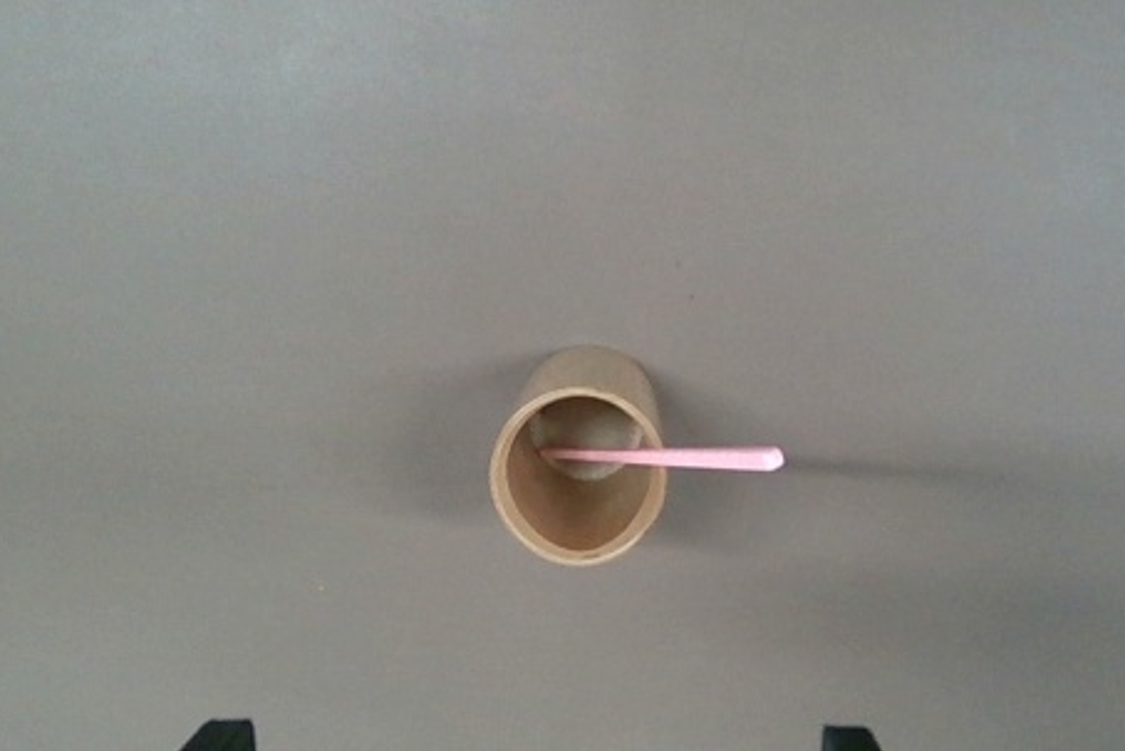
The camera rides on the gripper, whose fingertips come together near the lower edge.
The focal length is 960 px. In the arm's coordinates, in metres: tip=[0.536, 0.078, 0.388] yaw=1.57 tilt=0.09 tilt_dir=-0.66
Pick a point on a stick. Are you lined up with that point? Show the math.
Stick: at (667, 457)
Going straight down, the gripper lands at: (621, 376)
Error right in the picture: about 0.024 m
Error up in the picture: about -0.013 m
Picture right, in the arm's axes = (cos(yaw), sin(yaw)) = (cos(1.57), sin(1.57)) = (0.001, 1.000)
Picture up, in the arm's axes = (-sin(yaw), cos(yaw)) = (-1.000, 0.001)
Move = error right * picture right + error up * picture up = 0.024 * (0.001, 1.000) + (-0.013) * (-1.000, 0.001) = (0.013, 0.024) m
Target = tip + move = (0.536, 0.078) + (0.013, 0.024) = (0.549, 0.102) m
Length of the move = sqrt(0.013^2 + 0.024^2) = 0.027 m
Lined up (within 0.02 m)? 0.027 >= 0.02, so no
